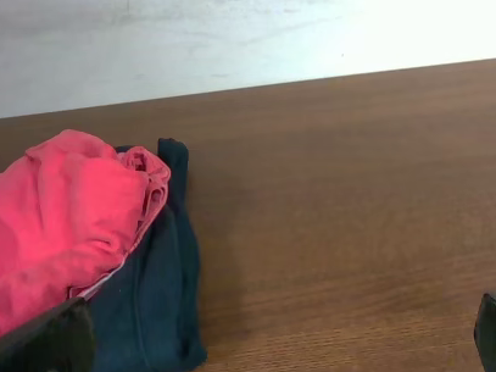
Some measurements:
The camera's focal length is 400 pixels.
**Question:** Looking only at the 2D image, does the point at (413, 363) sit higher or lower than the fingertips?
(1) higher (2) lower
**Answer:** 2

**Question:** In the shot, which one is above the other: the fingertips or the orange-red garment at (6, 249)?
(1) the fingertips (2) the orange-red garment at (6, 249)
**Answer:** 2

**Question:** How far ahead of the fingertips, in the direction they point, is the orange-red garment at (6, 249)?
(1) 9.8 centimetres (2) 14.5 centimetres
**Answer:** 2

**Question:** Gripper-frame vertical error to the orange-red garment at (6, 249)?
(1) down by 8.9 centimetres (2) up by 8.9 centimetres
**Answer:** 1

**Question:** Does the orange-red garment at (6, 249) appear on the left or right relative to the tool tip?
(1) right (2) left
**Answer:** 2

